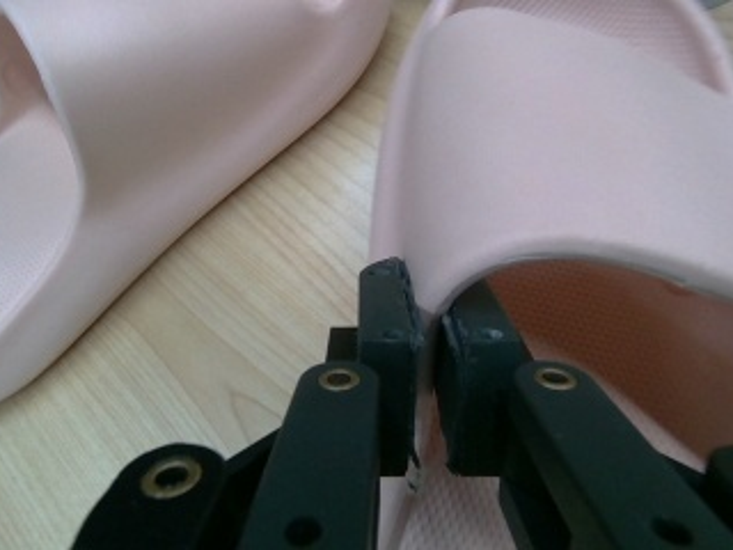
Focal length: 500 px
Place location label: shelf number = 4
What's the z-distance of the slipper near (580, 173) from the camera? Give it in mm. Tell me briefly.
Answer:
The depth is 89 millimetres.
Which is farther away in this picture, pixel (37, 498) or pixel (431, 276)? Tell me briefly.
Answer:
Probably pixel (37, 498).
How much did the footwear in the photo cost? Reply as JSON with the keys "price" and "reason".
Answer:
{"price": null, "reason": "The photo can't show what the footwear cost."}
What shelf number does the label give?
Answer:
Shelf number 4.
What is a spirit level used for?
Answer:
A spirit level is used to check whether a surface is perfectly horizontal or vertical.
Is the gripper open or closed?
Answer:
The gripper is closed on the edge of a slipper, with its fingers nearly together.
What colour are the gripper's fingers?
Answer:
The gripper's fingers are black.
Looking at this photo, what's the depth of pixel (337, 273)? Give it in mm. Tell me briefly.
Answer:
About 182 millimetres from the camera.
